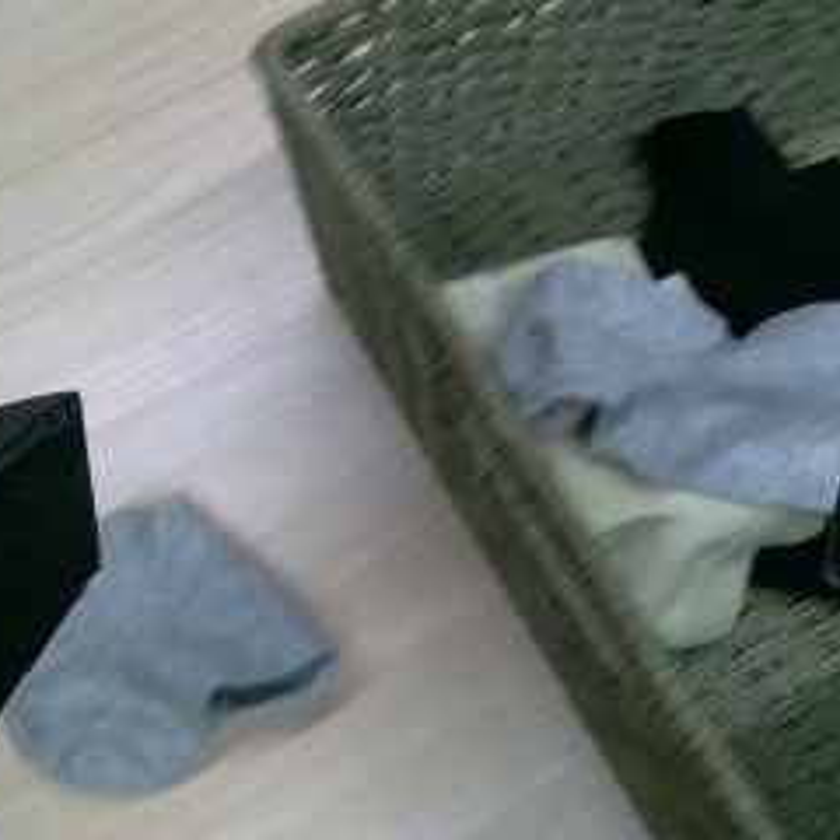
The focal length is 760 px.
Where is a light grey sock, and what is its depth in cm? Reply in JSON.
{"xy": [183, 645], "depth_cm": 25.5}
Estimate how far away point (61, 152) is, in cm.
30.9
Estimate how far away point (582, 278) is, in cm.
24.2
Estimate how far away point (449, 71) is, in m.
0.224
